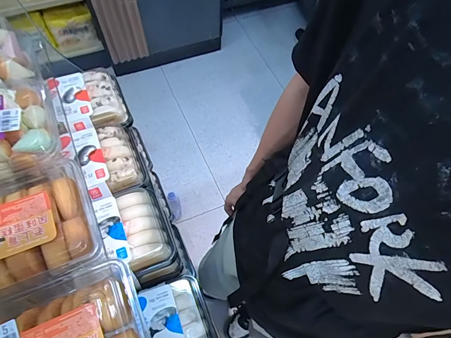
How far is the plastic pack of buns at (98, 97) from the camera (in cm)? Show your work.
Edge pixels: (55, 78), (131, 122)
True span ≈ 18.8 cm
Span in pixels = √((131 - 55)² + (122 - 78)²) = 88 px
Focal length ≈ 310 px
Distance from the camera = focal length · true span / span in pixels = 310 · 18.8 / 88 = 66.2 cm
